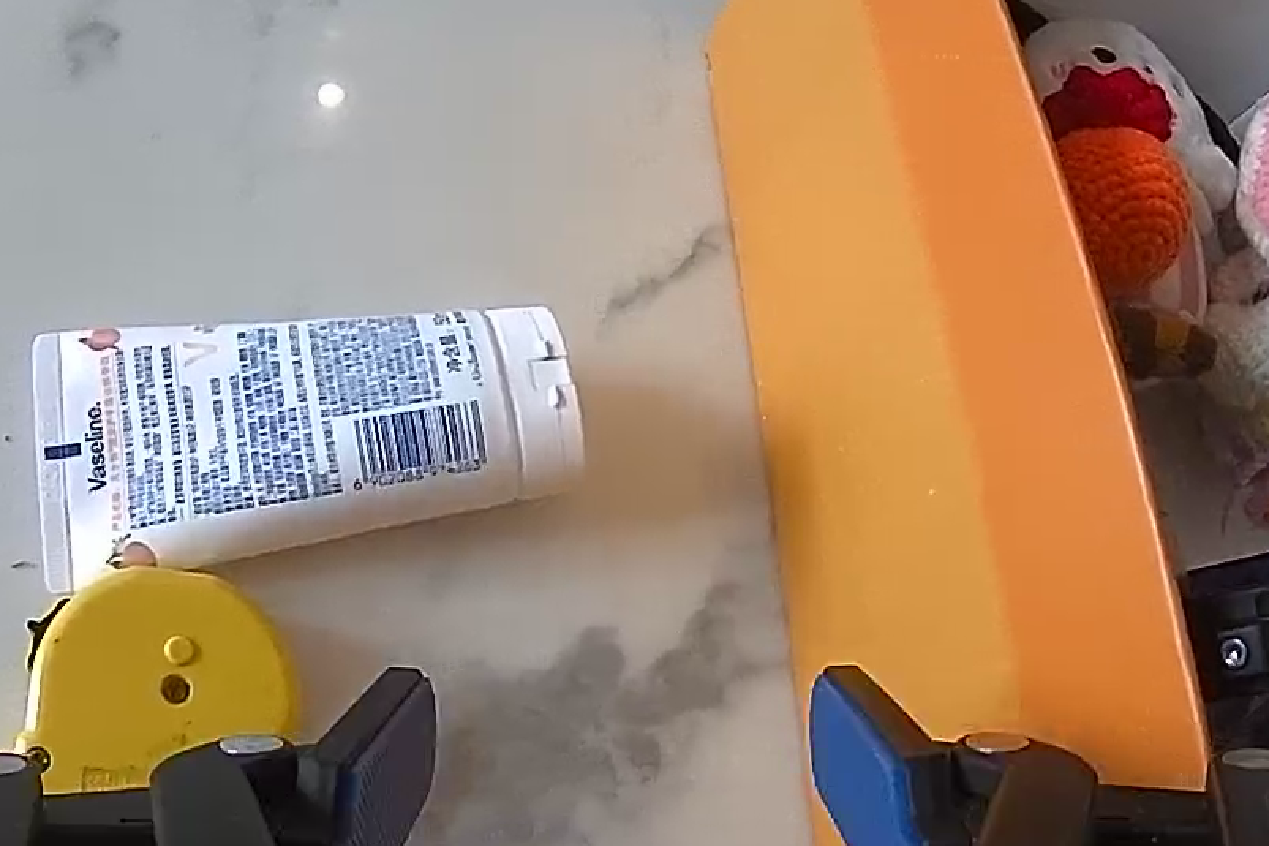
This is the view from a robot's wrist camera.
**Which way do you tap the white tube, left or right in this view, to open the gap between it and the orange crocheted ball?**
left

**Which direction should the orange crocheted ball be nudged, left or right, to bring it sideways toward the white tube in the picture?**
left

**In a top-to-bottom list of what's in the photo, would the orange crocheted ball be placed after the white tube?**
no

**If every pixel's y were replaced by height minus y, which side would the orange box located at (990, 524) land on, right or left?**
right

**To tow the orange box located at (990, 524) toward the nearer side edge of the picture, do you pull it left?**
no

